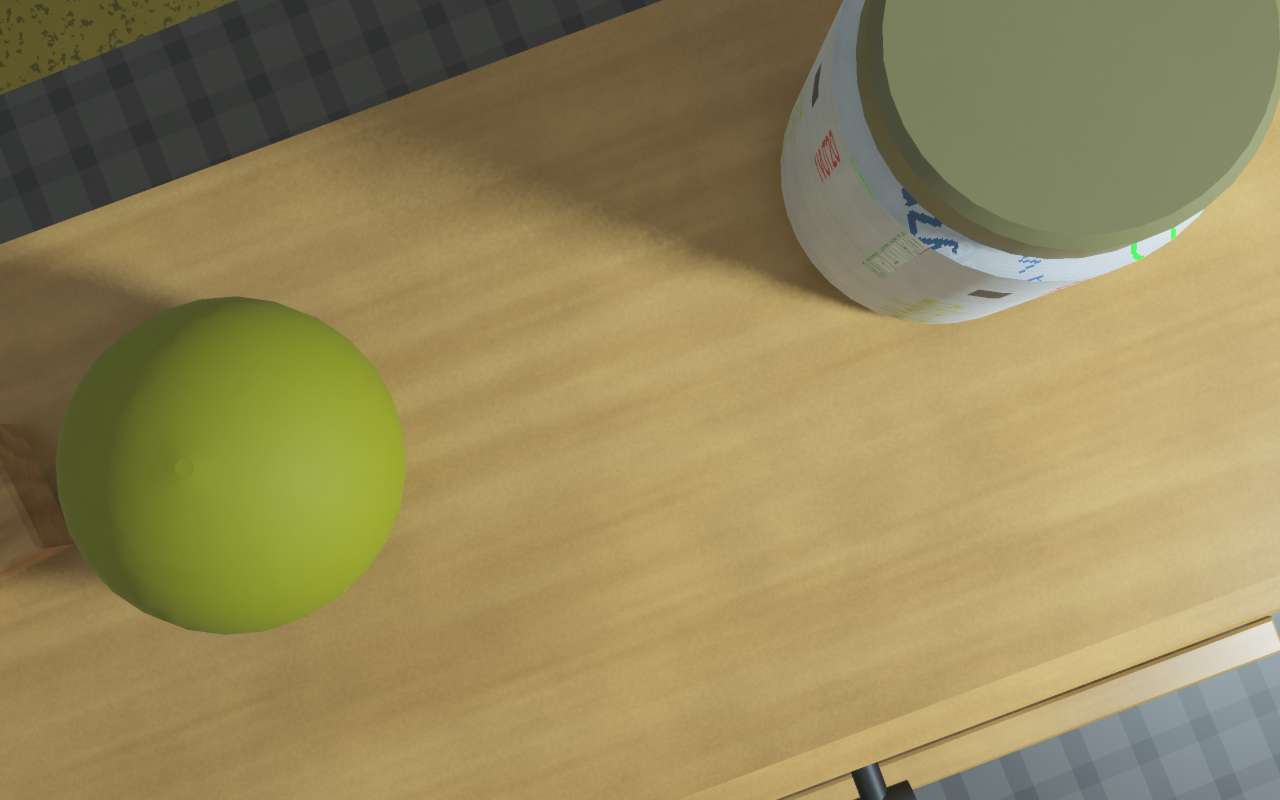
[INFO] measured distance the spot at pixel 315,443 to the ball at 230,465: 0.6 inches
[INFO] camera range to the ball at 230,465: 10.3 inches
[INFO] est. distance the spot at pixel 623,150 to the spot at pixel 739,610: 4.2 inches
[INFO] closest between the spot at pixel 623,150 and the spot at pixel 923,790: The spot at pixel 623,150
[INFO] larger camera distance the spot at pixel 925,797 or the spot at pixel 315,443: The spot at pixel 925,797
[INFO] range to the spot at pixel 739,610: 12.9 inches
